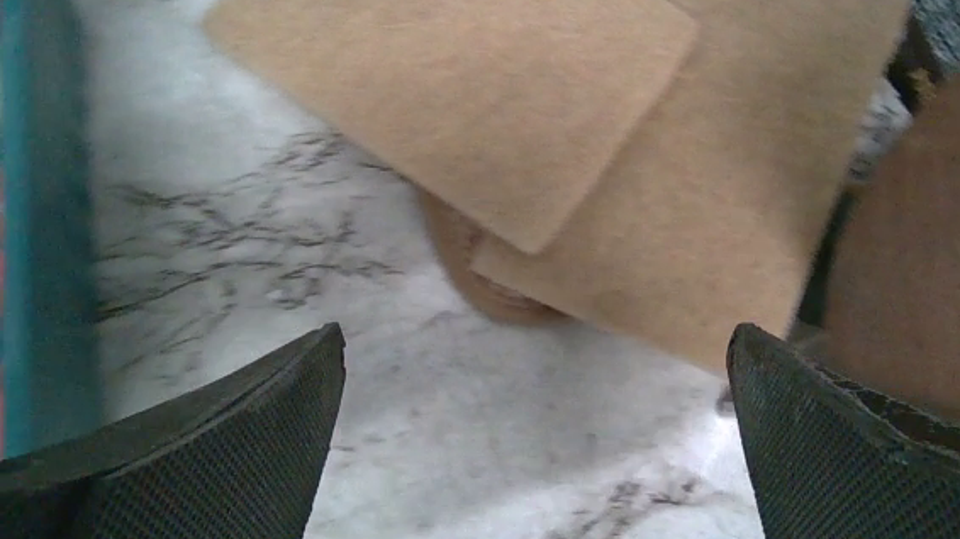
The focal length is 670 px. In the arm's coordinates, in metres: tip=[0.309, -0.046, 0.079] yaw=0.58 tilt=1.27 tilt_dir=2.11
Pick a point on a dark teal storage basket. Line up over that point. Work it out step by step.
Dark teal storage basket: pixel (51, 346)
Where the gripper would land: (501, 405)
Offset right in the image ≈ -0.109 m
Offset up in the image ≈ 0.001 m
Image right, in the arm's axes = (cos(yaw), sin(yaw)) = (cos(0.58), sin(0.58)) = (0.836, 0.548)
Image up, in the arm's axes = (-sin(yaw), cos(yaw)) = (-0.548, 0.836)
Move = offset right × image right + offset up × image up = -0.109 × (0.836, 0.548) + 0.001 × (-0.548, 0.836) = (-0.092, -0.059) m
Goal = tip + move = (0.309, -0.046) + (-0.092, -0.059) = (0.217, -0.105) m
Length of the move = √((-0.092)² + (-0.059)²) = 0.109 m
Lined up to begin with (within 0.02 m)? 0.109 ≥ 0.02, so no
